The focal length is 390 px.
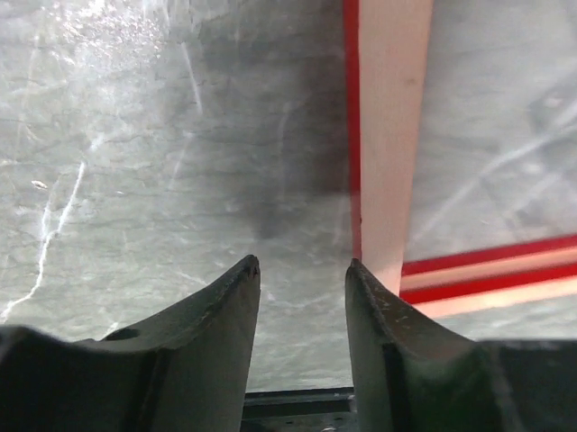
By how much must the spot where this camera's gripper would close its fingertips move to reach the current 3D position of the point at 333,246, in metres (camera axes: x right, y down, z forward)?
(0.014, -0.006, 0.016)

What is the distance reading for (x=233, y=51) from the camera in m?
0.10

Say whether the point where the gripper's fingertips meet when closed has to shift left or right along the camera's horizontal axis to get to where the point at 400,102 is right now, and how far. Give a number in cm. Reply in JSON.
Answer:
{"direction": "right", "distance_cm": 2.7}

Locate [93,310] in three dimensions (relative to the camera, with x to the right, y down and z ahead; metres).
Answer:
(-0.090, 0.044, 0.186)

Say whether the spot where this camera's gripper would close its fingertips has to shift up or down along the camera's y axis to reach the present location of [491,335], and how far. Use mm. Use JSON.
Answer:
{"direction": "down", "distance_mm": 62}

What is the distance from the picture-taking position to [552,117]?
126 millimetres

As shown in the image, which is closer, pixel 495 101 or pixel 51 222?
pixel 495 101

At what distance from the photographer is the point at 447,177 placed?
0.14 metres

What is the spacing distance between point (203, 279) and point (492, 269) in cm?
13.7

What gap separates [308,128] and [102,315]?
0.14m

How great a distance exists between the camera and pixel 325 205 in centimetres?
14.8

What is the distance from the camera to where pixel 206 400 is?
0.08 meters

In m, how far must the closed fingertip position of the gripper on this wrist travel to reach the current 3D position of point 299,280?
0.04

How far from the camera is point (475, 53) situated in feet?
0.35

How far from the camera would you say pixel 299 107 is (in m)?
0.12

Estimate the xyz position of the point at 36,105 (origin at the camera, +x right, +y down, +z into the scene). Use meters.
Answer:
(-0.069, -0.030, 0.111)

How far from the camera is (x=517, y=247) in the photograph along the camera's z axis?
0.583 feet

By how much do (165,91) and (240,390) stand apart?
0.09 m

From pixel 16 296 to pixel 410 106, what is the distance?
0.579 feet

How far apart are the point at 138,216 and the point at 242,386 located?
0.232 ft

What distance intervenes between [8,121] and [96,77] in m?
0.03

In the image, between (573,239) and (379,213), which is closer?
(379,213)

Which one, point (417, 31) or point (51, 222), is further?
point (51, 222)

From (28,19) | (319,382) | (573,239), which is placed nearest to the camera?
(28,19)

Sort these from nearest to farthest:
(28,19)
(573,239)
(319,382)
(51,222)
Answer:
(28,19) < (51,222) < (573,239) < (319,382)

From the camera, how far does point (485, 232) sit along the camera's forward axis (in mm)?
168

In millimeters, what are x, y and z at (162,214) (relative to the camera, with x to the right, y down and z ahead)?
(-45, 0, 145)
